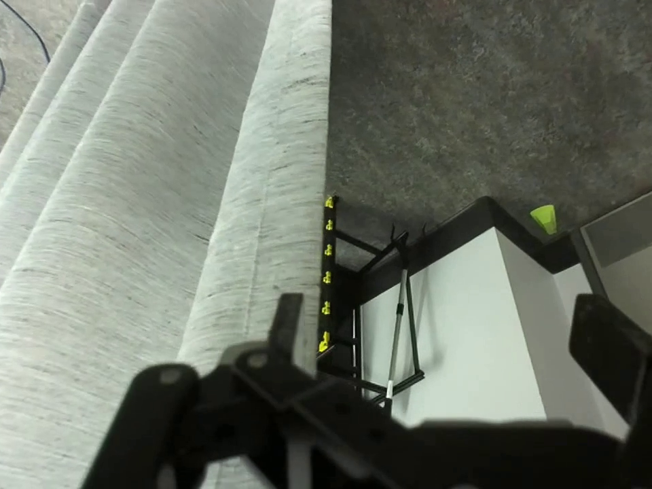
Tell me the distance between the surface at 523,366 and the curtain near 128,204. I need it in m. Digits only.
1.24
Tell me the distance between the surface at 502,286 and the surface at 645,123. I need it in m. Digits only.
0.78
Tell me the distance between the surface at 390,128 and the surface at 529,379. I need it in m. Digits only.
0.94
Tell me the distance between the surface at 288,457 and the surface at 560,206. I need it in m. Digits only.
2.17
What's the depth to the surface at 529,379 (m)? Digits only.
1.34
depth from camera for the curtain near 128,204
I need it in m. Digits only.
0.45
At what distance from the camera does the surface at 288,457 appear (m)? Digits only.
0.10
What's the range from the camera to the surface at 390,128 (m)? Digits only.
1.75
